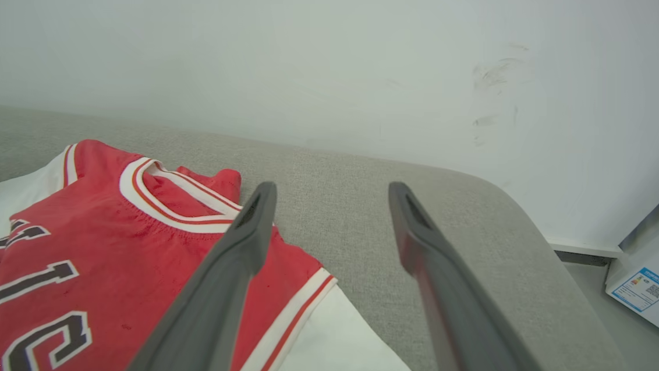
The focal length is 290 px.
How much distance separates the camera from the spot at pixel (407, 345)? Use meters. 0.219 meters
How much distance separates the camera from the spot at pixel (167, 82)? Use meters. 0.572 meters
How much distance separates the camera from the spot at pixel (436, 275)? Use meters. 0.072 meters
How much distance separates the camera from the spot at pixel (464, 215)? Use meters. 0.356 meters
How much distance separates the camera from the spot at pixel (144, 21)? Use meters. 0.505 meters
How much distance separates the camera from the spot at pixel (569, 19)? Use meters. 0.452 meters
